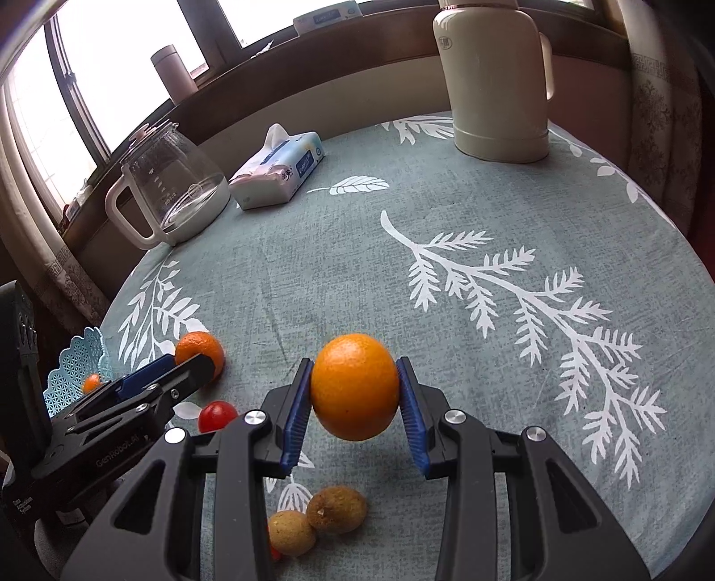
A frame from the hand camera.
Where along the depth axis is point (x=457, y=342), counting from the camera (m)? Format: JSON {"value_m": 0.147}
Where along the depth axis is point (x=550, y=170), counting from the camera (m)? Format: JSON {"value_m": 0.216}
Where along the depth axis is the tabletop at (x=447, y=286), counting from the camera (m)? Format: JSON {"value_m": 0.172}
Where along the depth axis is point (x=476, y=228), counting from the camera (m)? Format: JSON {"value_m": 0.197}
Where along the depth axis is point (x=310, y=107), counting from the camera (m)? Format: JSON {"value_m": 0.449}
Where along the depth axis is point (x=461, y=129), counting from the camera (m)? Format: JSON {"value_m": 0.266}
